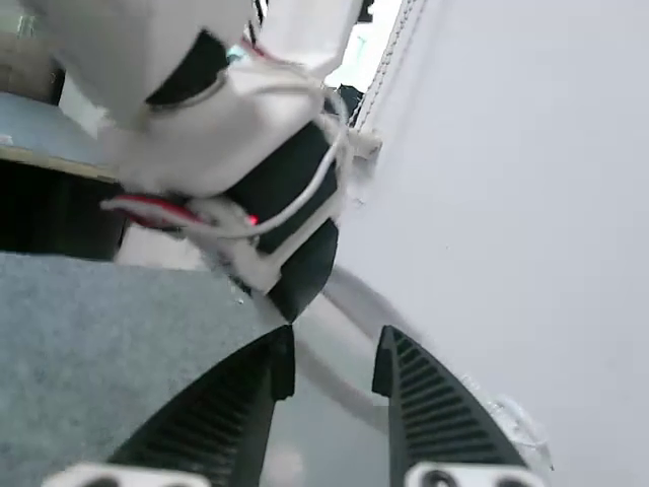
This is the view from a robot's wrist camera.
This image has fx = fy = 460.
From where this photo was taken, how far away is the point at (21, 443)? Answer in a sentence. The point at (21, 443) appears at a camera distance of 11.4 inches.
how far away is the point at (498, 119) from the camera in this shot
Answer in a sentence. The distance from the camera to the point at (498, 119) is 18.8 inches.
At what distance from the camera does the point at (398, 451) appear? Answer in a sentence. The depth at the point at (398, 451) is 3.4 inches.
